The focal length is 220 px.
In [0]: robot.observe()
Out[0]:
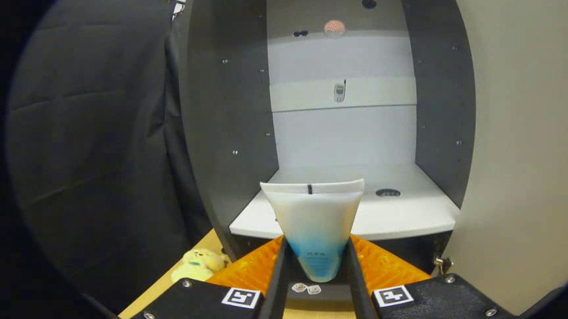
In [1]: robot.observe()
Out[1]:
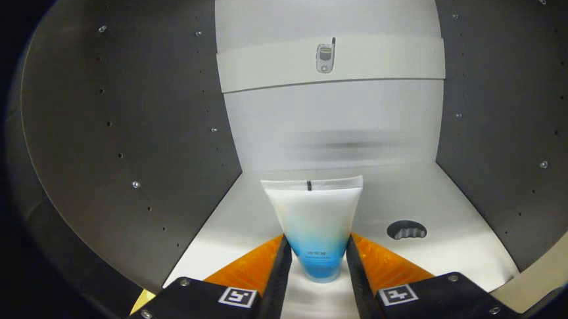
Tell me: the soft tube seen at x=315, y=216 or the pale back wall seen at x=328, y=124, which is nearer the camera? the soft tube
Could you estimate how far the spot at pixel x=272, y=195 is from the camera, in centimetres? approx. 10 centimeters
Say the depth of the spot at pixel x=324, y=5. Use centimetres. approx. 22 centimeters
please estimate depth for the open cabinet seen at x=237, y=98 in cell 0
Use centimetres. approx. 34 centimeters
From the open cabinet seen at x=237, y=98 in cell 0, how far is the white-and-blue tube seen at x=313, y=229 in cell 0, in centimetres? approx. 29 centimeters
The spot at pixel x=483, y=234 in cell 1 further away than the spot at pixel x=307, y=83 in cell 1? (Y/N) N
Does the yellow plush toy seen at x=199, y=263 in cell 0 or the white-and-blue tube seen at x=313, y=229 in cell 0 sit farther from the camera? the yellow plush toy
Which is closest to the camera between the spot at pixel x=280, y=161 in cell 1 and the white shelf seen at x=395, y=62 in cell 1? the white shelf seen at x=395, y=62 in cell 1
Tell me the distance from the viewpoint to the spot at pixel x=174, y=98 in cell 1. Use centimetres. approx. 21 centimeters
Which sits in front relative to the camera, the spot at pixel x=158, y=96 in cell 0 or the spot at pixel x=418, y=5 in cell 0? the spot at pixel x=418, y=5 in cell 0
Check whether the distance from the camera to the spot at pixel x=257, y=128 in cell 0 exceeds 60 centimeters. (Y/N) N
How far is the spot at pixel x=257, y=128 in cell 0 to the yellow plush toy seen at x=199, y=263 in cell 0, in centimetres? approx. 43 centimeters
